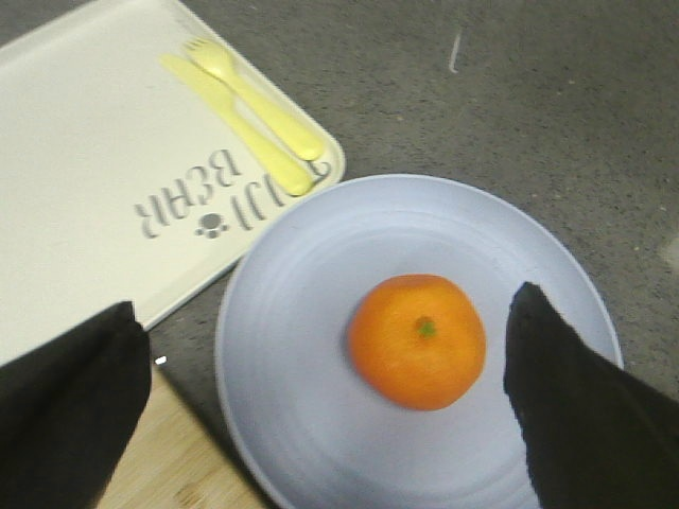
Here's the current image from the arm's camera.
Input: need width of the orange
Measure in metres. Round it. Answer in JSON.
Output: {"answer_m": 0.07}
Input: Not the pixel distance, the real one: how far is the orange near (417, 340) from the tray near (85, 138)? Measure in metres. Round it. Answer in JSON.
Output: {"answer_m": 0.29}
Input: Guess how far the plate is from the lens. Measure in metres. Round it. Answer in JSON.
Output: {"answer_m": 0.29}
Input: From the camera, how far is the orange? Measure in metres. Round it. Answer in JSON.
Output: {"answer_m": 0.26}
